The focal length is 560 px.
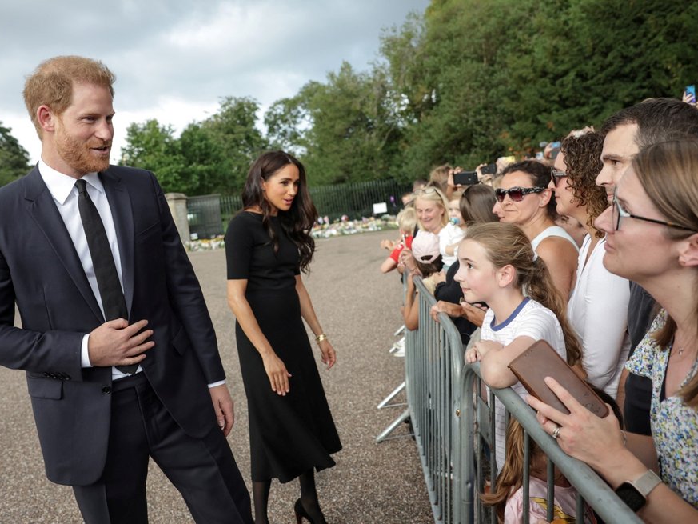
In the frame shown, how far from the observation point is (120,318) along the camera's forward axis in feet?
6.78

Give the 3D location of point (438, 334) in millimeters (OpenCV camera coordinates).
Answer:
(463, 373, 2893)

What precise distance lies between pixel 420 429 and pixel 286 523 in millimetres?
1064

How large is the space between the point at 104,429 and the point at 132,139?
138 feet

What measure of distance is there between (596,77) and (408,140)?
14.0m

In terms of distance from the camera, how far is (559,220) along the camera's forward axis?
11.3 ft

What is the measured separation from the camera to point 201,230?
28.3m

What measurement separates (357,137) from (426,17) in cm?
891

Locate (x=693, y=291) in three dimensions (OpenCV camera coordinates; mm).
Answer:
(828, 71, 1360)

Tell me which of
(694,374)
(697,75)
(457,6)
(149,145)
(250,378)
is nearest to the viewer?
(694,374)

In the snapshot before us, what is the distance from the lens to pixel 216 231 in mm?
28552

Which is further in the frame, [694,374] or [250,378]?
[250,378]

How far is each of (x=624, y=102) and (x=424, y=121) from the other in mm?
11793

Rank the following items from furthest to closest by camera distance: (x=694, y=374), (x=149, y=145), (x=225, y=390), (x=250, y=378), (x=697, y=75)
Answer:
(x=149, y=145), (x=697, y=75), (x=250, y=378), (x=225, y=390), (x=694, y=374)

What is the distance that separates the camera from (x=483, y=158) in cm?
2767

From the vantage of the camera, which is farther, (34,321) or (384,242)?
(384,242)

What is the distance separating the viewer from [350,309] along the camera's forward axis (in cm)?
954

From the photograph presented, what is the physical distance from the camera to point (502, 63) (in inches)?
1106

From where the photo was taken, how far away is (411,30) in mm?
34121

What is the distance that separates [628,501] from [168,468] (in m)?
1.74

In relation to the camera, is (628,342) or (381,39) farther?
(381,39)

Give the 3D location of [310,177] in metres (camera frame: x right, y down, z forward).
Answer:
(-2.58, -5.68, 37.16)

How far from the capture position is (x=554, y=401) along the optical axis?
1393 mm
